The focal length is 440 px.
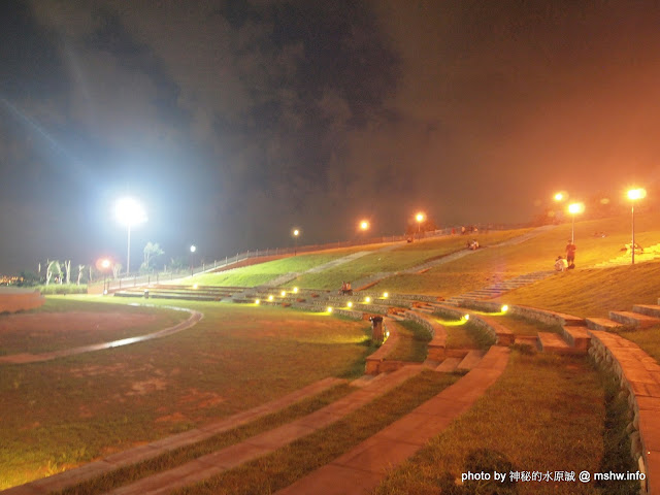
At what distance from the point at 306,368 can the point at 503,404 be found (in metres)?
5.49

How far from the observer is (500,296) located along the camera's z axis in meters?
18.9

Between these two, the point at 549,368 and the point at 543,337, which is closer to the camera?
the point at 549,368

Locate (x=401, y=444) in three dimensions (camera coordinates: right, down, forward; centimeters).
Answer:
(65, 180, 399)

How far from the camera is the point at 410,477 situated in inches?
127

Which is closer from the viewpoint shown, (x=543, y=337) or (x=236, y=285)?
(x=543, y=337)

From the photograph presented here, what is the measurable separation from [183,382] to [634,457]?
7400 mm

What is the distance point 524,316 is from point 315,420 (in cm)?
1025

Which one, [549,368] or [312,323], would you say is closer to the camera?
[549,368]

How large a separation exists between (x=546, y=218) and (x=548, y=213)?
6.65ft

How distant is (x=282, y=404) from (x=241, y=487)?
3.18 m

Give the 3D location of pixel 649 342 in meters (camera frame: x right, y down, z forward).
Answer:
(5.08, 1.52, 6.95)

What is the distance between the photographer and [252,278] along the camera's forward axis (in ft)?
128

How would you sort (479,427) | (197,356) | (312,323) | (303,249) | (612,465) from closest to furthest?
(612,465), (479,427), (197,356), (312,323), (303,249)

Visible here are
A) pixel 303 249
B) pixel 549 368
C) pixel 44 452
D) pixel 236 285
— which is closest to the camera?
pixel 44 452

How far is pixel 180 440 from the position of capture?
5148 mm

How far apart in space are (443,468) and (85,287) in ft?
149

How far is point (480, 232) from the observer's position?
5978 centimetres

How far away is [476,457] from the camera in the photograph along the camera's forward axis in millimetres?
3514

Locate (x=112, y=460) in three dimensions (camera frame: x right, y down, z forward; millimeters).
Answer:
(-2226, 2184, 4484)

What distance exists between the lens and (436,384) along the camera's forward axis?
672 centimetres

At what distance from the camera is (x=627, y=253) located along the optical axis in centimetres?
2205

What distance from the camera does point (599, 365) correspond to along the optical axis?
22.0 ft
